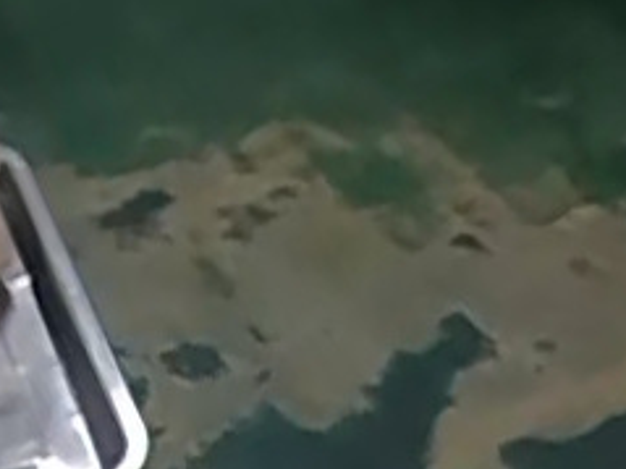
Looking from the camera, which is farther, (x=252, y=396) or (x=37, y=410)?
(x=252, y=396)

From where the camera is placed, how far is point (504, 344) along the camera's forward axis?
2.173 metres

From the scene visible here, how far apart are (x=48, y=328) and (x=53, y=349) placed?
23mm

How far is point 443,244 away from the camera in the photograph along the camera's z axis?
2386 mm

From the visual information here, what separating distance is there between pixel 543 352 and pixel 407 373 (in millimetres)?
190

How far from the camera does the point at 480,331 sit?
219.4 cm

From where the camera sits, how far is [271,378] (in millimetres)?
2127

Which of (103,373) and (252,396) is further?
(252,396)

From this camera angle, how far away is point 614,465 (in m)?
1.949

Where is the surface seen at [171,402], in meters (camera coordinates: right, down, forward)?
(-0.189, 0.224, 2.052)

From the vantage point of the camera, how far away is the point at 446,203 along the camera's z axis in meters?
2.488

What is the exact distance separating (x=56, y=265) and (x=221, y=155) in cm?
172.5

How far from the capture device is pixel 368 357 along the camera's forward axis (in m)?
2.174

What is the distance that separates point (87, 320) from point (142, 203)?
1.632 m

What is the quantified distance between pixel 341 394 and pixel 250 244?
37.9 cm

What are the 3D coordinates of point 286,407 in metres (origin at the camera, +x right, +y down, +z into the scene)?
(-0.036, 0.234, 2.094)

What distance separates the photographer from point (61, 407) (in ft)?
2.728

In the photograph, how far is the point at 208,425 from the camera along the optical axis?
6.652 ft

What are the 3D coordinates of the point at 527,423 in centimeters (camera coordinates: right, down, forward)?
(27.8, 24.4, 202.4)

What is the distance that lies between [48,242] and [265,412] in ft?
3.835
